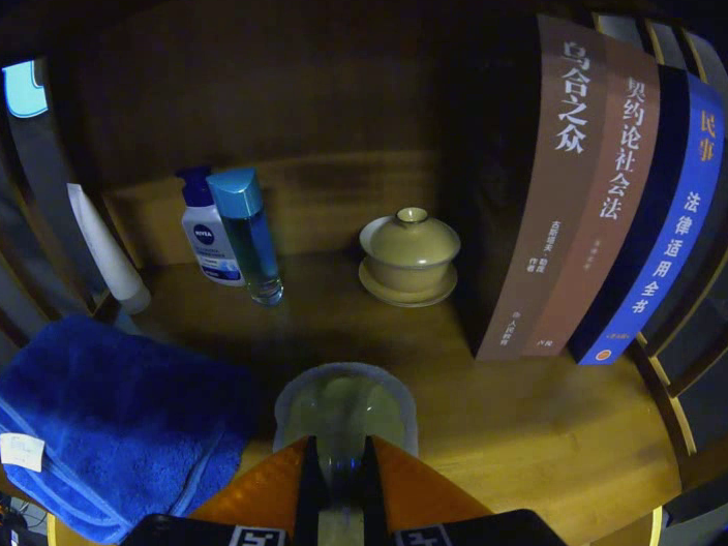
Need depth of pixel [492, 86] from the camera.
=> 6.5 inches
Estimate the camera's range to pixel [74, 289].
=> 9.5 inches
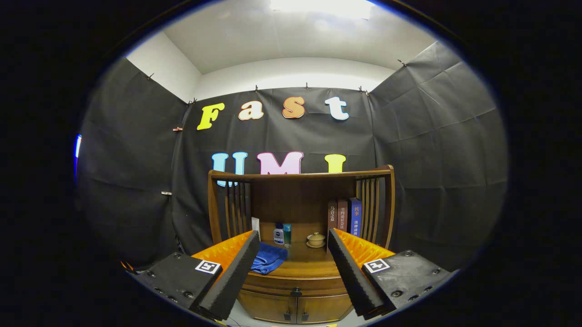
Need depth of pixel [395, 157] from the camera.
=> 35.6 inches
Estimate the camera's range to pixel [248, 199].
=> 27.5 inches
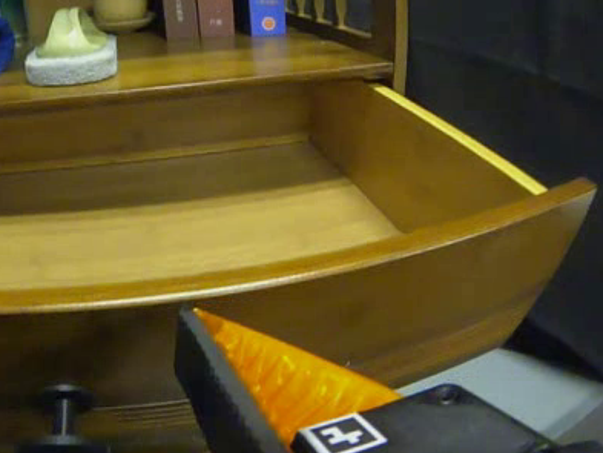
Need depth of pixel [108, 138] from the camera.
=> 17.1 inches
Estimate the camera's range to pixel [180, 28].
=> 18.5 inches
